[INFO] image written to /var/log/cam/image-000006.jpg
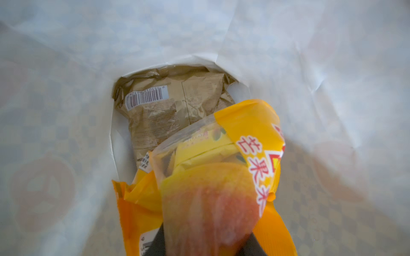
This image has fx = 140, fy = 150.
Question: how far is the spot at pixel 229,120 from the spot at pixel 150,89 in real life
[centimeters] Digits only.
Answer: 14.5

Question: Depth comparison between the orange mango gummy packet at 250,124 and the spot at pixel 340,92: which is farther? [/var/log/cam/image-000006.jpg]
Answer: spot at pixel 340,92

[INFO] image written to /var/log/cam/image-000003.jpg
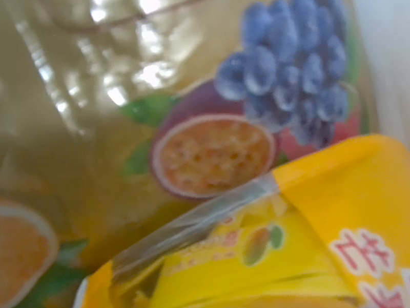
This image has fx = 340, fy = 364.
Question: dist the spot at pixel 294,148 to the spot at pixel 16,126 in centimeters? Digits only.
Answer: 6.4

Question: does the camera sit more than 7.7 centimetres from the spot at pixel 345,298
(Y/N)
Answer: N.

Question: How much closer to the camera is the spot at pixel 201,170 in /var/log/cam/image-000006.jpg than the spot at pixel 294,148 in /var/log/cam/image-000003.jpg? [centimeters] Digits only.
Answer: 2.3

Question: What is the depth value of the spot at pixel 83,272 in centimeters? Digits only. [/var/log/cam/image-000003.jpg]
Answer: 9.5

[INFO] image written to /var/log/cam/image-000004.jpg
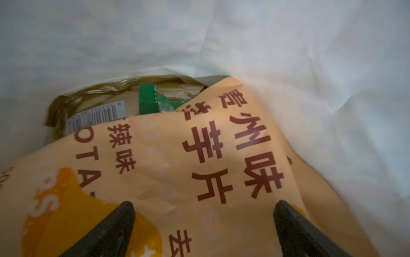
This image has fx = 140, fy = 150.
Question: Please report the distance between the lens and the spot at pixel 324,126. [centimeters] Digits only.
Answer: 9.8

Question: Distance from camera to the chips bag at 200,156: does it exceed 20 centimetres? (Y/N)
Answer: N.

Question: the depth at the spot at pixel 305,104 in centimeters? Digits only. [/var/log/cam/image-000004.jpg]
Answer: 10.4

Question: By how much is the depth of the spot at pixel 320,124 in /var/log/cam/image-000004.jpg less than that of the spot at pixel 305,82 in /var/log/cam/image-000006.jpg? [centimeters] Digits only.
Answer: 4.0

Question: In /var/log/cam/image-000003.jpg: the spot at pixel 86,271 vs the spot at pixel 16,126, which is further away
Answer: spot at pixel 86,271

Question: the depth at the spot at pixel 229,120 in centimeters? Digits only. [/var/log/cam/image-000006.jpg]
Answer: 9.2

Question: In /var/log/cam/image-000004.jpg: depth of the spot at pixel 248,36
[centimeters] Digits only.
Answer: 9.2

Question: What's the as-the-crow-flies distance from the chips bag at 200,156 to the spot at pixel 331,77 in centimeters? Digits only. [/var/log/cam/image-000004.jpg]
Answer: 9.2

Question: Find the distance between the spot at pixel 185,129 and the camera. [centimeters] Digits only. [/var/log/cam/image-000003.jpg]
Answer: 8.5

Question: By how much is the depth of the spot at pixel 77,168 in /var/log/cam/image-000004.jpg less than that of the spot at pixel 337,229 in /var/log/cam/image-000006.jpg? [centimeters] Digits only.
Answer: 3.7

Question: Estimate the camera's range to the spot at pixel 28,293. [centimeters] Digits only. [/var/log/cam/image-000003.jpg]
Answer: 9.4

